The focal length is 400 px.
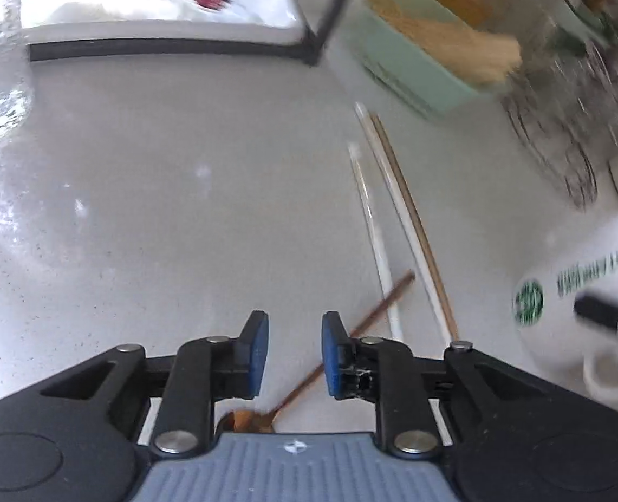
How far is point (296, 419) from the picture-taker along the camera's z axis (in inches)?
7.72

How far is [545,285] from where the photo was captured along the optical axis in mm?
252

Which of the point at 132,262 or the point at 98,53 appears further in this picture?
the point at 98,53

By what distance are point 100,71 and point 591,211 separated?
527 millimetres

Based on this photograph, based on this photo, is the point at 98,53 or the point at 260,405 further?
the point at 98,53

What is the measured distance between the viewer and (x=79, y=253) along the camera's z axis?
0.190 m

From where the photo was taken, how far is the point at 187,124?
249 millimetres

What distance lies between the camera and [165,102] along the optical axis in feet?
0.819

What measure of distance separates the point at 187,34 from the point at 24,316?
0.222 metres

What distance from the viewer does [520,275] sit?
304 mm

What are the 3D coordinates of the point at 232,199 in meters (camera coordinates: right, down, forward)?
(-0.046, -0.030, 0.238)

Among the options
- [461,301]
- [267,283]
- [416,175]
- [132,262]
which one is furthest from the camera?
[416,175]

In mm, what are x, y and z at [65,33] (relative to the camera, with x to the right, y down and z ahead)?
(-174, -153, 221)

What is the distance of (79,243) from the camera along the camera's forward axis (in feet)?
0.630

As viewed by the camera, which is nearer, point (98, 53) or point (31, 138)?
point (31, 138)

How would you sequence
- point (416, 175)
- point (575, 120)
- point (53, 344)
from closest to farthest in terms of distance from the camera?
1. point (53, 344)
2. point (416, 175)
3. point (575, 120)

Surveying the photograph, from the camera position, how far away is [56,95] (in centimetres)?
22.1

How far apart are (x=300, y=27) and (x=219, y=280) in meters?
0.219

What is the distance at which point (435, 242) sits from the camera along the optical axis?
0.924ft

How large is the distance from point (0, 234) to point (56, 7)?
7.63 inches

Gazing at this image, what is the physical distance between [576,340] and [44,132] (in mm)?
375

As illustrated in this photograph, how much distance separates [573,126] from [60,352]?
1.969 ft

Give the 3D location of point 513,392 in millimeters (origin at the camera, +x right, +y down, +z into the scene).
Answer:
(45, 32, 78)
